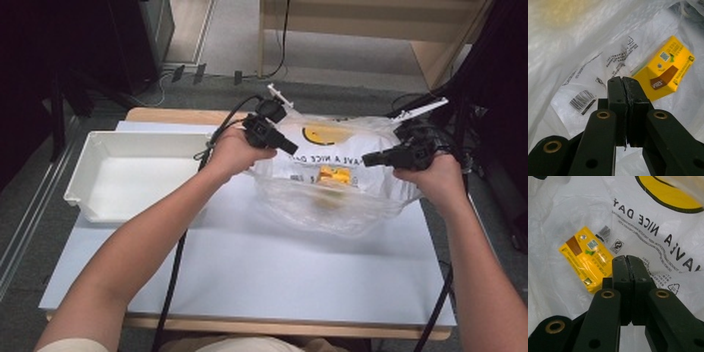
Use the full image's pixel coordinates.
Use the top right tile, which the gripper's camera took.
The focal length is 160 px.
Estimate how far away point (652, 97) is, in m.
0.189
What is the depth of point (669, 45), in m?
0.182
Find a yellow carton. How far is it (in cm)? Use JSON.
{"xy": [664, 69], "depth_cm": 16.8}
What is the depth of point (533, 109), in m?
0.220
